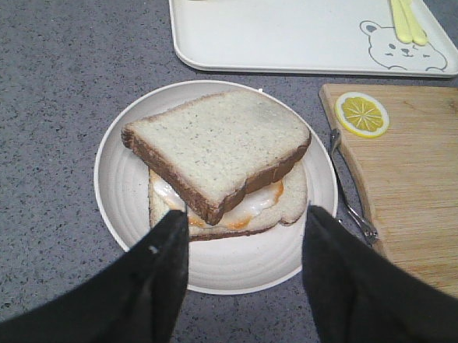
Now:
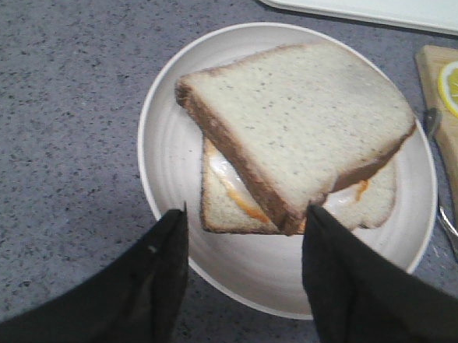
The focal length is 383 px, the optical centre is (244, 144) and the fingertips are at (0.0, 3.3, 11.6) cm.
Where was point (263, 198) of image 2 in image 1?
[192, 200]
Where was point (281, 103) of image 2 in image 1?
[205, 134]
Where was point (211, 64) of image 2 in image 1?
[150, 114]
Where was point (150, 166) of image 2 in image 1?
[106, 199]
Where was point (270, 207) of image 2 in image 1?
[197, 205]
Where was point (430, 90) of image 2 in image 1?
[331, 116]
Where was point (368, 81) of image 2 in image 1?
[275, 112]
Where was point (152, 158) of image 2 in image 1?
[107, 193]
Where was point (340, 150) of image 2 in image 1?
[250, 160]
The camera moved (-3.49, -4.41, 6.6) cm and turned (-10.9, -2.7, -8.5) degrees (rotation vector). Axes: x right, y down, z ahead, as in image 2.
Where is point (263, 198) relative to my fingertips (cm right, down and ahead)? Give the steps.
Match in image 1: (192, 200)
Lens distortion: small
With the camera's turn undone = (192, 200) rotated by (10.9, 2.7, 8.5) degrees = (208, 120)
Shift in y = 120 - 198 = -78 px
Pixels from centre = 120 - 144 = -24 px
Depth = (focal length * move down - pixels from centre * move ahead) / shift = (383 * (-4.41) - (-24) * 6.6) / (-78) = (-1689.03 - (-158.4)) / (-78) = -1530.63 / (-78) = 19.6 cm
Right of the camera = (x - centre x) * depth / focal length = (263 - 244) * 19.6 / 383 = 1.0 cm
Down from the camera = (y - centre y) * depth / focal length = (198 - 144) * 19.6 / 383 = 2.8 cm
Offset = (right, down, depth) - fingertips = (1.0, 2.8, 19.6) - (0.0, 3.3, 11.6) = (1.0, -0.5, 8.0) cm
Between the fingers? no
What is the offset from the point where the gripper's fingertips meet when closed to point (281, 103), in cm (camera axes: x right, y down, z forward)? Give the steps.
Match in image 1: (205, 134)
Lens distortion: small
With the camera's turn undone = (205, 134) rotated by (10.9, 2.7, 8.5) degrees = (230, 56)
Shift in x = 230 - 281 = -51 px
Pixels from centre = 230 - 244 = -14 px
Depth = (focal length * move right - pixels from centre * move ahead) / shift = (383 * (-3.49) - (-14) * 6.6) / (-51) = (-1336.67 - (-92.4)) / (-51) = -1244.27 / (-51) = 24.4 cm
Right of the camera = (x - centre x) * depth / focal length = (281 - 244) * 24.4 / 383 = 2.4 cm
Down from the camera = (y - centre y) * depth / focal length = (103 - 144) * 24.4 / 383 = -2.6 cm
Offset = (right, down, depth) - fingertips = (2.4, -2.6, 24.4) - (0.0, 3.3, 11.6) = (2.4, -5.9, 12.8) cm
Between the fingers? no
